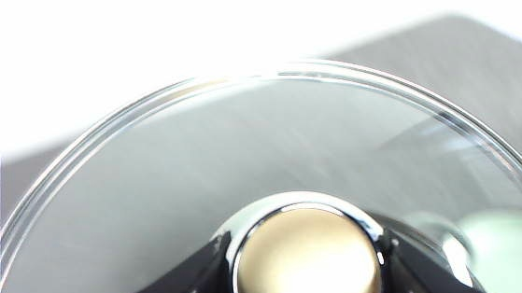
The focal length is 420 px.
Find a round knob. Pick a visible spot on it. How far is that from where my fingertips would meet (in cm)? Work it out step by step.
Where the fingertips would meet: pixel (305, 243), depth ~ 13.3 cm
Round knob: pixel (310, 278), depth ~ 10.0 cm
Forward = object depth - fingertip depth = 10.0 - 13.3 = -3.3 cm
Right of the fingertips ~ 0.1 cm
Down from the fingertips ~ 0.2 cm
Distance = sqrt(forward**2 + right**2 + down**2) = sqrt((-3.3)**2 + 0.1**2 + 0.2**2) = 3.3 cm
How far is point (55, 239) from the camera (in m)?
0.548
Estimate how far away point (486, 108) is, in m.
0.744
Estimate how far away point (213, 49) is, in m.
0.731
